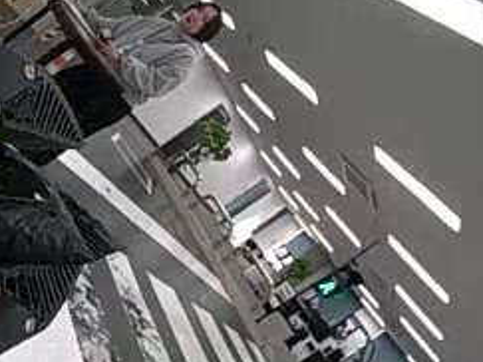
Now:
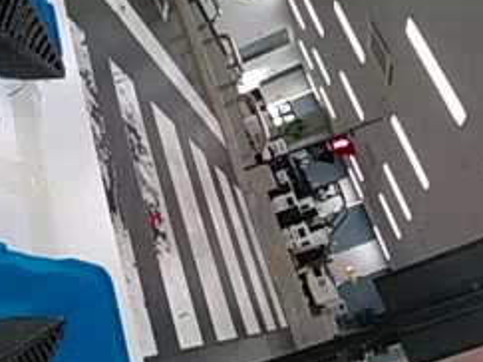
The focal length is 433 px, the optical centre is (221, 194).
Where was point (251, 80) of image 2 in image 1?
[242, 232]
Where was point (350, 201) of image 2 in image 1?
[373, 333]
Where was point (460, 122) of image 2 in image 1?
[456, 228]
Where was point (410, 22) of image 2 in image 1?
[377, 149]
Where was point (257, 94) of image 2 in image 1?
[251, 244]
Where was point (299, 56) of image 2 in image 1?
[282, 201]
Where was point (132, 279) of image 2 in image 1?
out of view
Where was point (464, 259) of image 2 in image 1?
out of view
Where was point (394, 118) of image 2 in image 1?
[391, 237]
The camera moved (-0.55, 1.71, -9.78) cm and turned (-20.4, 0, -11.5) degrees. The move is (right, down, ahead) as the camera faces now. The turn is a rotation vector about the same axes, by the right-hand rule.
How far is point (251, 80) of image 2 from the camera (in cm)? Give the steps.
Match in image 1: (242, 232)
Lens distortion: small
With the camera's turn undone = (242, 232) rotated by (20.4, 0, 11.5) degrees = (250, 80)
Shift in x = 250 - 251 = -1 px, too small to triangulate
Depth ≈ 814.8 cm
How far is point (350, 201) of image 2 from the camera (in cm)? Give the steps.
Match in image 1: (373, 333)
Lens distortion: small
With the camera's turn undone = (373, 333) rotated by (20.4, 0, 11.5) degrees = (350, 201)
Shift in x = 350 - 350 = 0 px, too small to triangulate
Depth ≈ 901.5 cm
